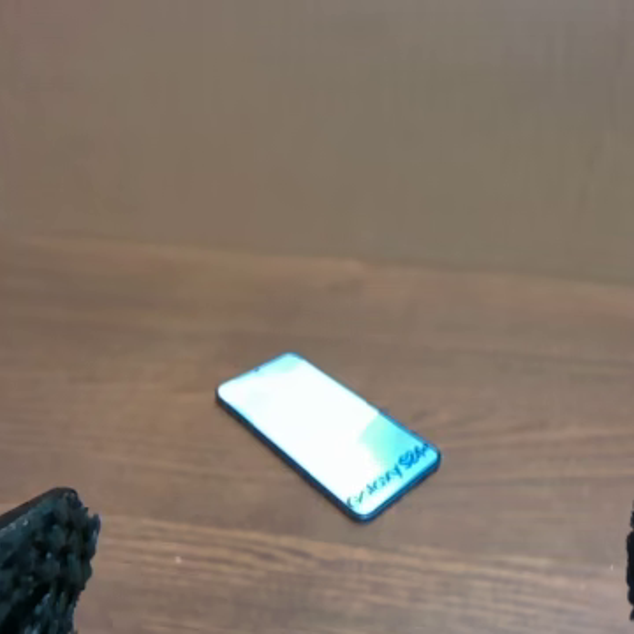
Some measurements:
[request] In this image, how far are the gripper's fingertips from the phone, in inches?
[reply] Distance is 10.9 inches.
